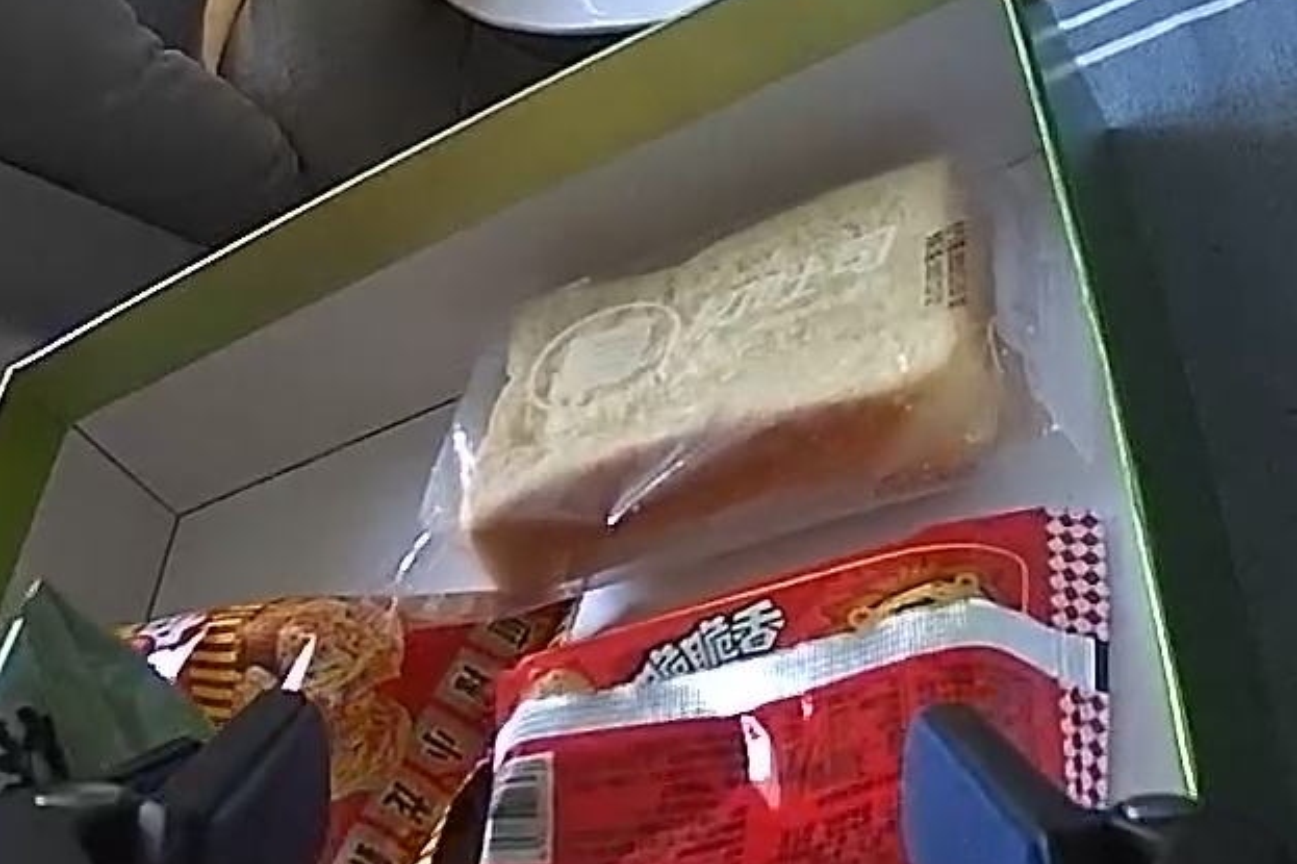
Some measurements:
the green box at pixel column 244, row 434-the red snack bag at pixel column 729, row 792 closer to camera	red snack bag
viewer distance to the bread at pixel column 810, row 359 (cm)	26.9
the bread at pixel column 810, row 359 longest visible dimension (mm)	103
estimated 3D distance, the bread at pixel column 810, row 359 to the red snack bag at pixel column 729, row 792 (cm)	8.3
